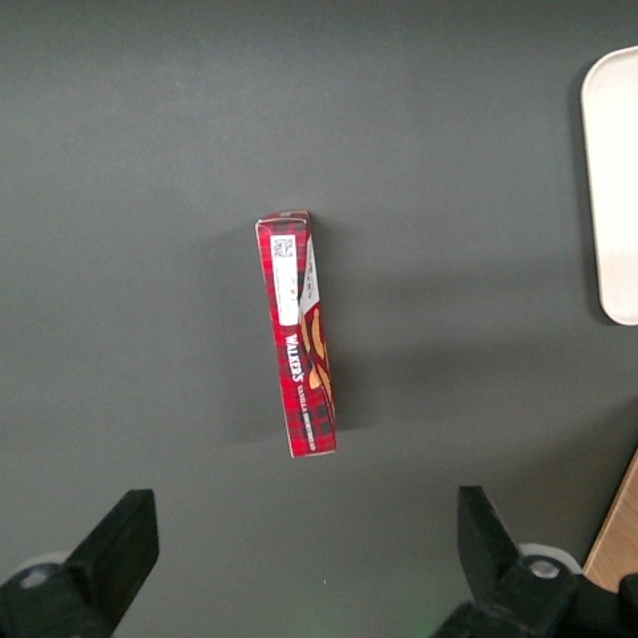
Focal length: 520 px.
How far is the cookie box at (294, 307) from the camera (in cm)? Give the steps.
Real span ≈ 21.5 cm
Opposite edges: (280, 213), (318, 454)
Span in pixels = √((318 − 280)² + (454 − 213)²) = 244 px
Distance = focal length × real span / span in pixels = 520 × 21.5 / 244 = 45.8 cm
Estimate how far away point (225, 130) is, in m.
0.486
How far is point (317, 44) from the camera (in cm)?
46.8
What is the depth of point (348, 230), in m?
0.514
